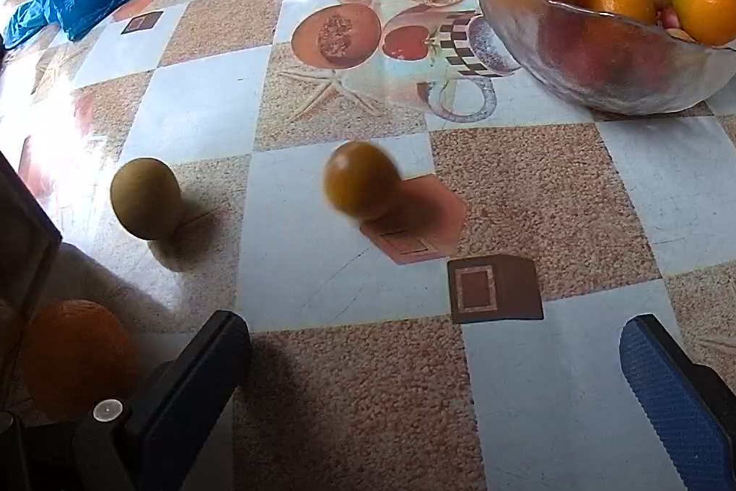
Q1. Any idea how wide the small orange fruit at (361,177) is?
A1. ~22 mm.

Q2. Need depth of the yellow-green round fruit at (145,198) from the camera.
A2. ~119 mm.

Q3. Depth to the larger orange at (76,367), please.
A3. ~75 mm.

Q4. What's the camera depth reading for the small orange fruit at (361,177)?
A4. ~118 mm.

